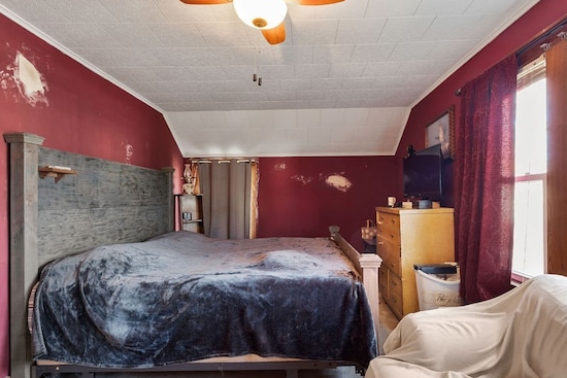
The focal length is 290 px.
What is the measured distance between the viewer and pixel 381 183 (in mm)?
4708

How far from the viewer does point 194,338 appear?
187 cm

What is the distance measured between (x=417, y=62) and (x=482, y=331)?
7.41ft

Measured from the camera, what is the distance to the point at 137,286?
6.36 feet

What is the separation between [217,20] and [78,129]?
1532mm

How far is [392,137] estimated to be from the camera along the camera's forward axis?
14.4 feet

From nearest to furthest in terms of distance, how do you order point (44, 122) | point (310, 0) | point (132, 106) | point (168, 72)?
point (310, 0)
point (44, 122)
point (168, 72)
point (132, 106)

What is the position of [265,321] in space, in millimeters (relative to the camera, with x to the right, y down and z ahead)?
(-110, 859, 1854)

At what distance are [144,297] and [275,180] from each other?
3.17m

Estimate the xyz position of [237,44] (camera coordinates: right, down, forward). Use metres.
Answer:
(-0.35, -1.15, 2.35)

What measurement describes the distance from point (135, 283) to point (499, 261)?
2478 millimetres

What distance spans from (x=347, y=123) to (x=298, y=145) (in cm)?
89

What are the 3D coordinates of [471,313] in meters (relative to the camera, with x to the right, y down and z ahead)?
(0.94, 0.62, 1.37)

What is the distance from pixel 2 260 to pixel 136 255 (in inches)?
29.3

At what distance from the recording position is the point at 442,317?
1.38 metres

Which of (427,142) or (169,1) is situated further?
(427,142)

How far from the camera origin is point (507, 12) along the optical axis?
1854 millimetres

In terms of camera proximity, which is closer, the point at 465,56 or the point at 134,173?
the point at 465,56

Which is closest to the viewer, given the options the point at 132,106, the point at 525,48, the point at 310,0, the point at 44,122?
the point at 310,0

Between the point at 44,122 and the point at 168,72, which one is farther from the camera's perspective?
the point at 168,72

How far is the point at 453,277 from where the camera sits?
2.49 m

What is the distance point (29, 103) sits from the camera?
2.12 metres

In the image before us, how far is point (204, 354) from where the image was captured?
6.10ft
